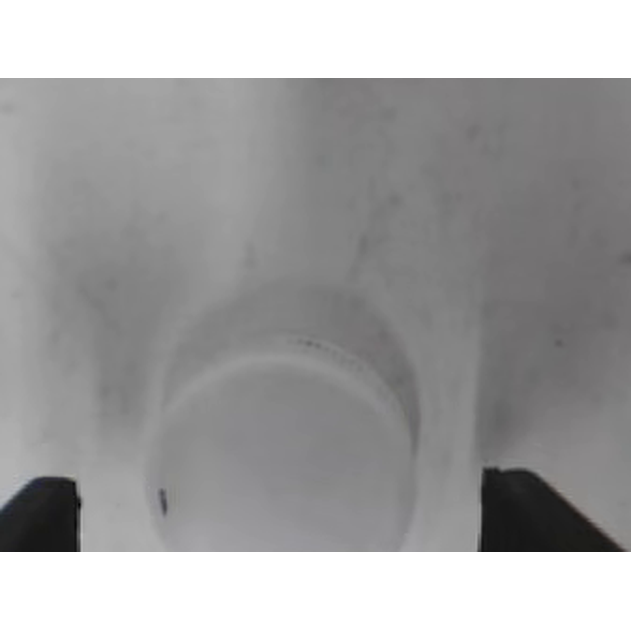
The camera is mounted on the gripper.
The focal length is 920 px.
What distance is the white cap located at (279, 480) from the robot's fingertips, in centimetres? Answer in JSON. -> {"result_cm": 1.9}
